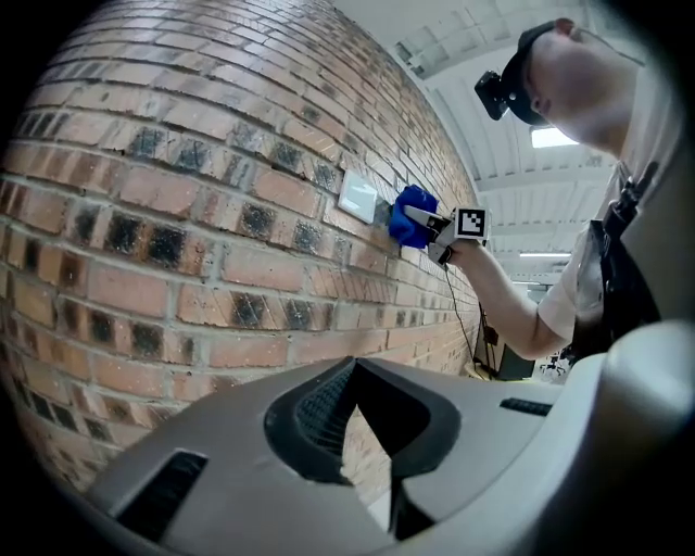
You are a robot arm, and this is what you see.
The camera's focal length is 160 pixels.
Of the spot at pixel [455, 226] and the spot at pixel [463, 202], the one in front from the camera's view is the spot at pixel [455, 226].
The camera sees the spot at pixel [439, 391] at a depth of 0.060 m.
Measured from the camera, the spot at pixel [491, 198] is 1.882 m away.
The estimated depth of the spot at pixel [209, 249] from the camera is 0.166 m.
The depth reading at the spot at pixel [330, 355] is 0.291 m.
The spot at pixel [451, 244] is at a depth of 0.317 m.
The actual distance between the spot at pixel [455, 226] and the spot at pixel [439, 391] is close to 0.318 m.
